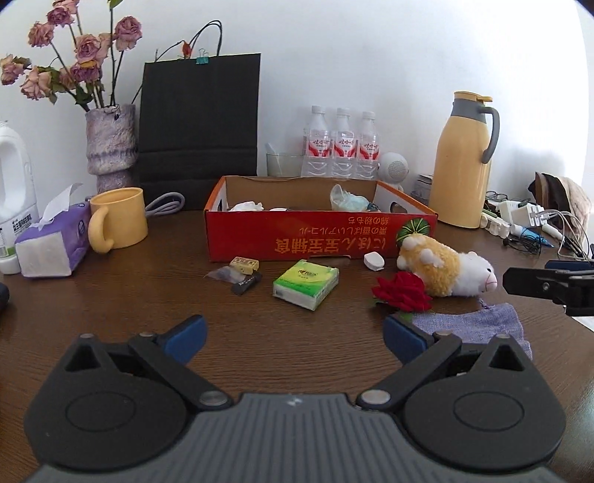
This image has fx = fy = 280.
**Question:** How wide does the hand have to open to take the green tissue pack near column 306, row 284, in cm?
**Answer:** 5.6

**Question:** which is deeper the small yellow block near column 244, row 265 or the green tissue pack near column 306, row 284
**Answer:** small yellow block

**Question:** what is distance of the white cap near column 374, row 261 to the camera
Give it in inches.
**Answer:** 14.3

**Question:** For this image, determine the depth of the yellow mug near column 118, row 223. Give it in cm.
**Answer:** 36.4

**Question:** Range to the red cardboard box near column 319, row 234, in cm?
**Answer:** 36.1

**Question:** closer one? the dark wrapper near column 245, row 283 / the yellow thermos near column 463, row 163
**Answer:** dark wrapper

